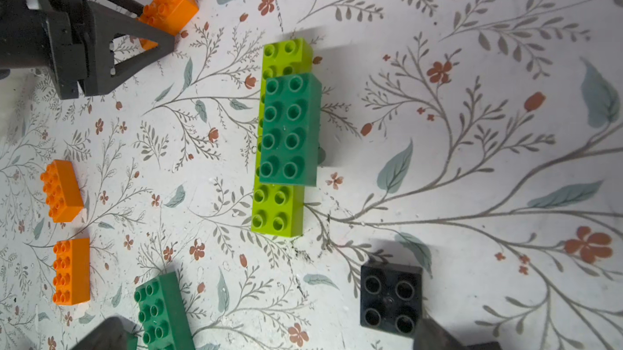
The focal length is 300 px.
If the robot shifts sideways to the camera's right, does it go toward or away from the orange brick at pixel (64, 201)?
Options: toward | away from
away from

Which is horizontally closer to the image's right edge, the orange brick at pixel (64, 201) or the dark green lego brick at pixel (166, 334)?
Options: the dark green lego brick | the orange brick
the dark green lego brick

